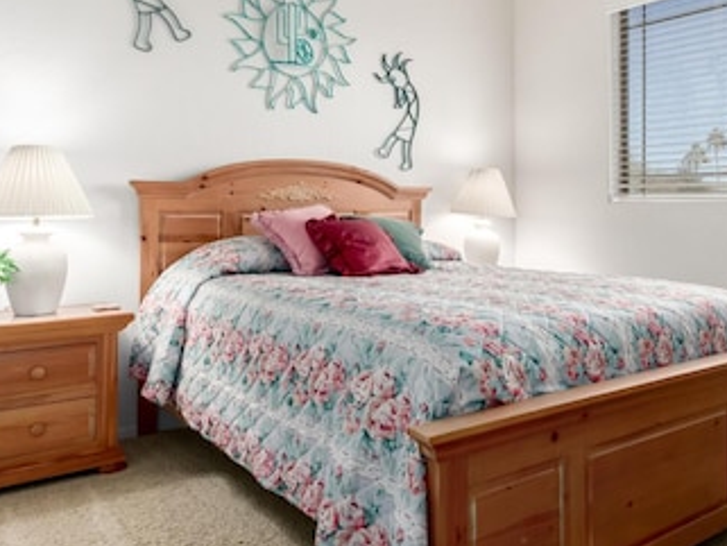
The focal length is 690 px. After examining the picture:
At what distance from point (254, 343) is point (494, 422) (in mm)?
1030

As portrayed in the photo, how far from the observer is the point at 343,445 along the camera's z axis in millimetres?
1795

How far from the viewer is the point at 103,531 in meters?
2.35

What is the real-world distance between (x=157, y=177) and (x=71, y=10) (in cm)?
80

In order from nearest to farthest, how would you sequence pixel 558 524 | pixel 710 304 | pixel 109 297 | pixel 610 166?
pixel 558 524, pixel 710 304, pixel 109 297, pixel 610 166

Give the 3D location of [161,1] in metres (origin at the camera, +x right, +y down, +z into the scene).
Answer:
(-0.93, -1.27, 3.19)

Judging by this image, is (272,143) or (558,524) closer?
(558,524)

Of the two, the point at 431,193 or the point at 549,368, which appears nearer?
the point at 549,368

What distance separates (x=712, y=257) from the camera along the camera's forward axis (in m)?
3.40

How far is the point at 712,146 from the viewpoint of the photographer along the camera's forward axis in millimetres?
3431

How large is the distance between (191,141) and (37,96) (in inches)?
26.6

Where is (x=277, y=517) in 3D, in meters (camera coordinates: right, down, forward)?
(-0.27, 0.80, 2.39)

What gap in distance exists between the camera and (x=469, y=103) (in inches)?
170

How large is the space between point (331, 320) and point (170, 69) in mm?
1836

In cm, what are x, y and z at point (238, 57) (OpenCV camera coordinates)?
(-61, -108, 341)

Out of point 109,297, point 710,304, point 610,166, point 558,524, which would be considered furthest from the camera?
point 610,166

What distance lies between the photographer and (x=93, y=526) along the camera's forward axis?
238 centimetres

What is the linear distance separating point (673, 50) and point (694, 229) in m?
0.99

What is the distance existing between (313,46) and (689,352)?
98.1 inches

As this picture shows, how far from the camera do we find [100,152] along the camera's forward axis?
10.3ft

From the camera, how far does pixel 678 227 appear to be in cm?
355

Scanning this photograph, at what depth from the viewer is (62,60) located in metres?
3.00
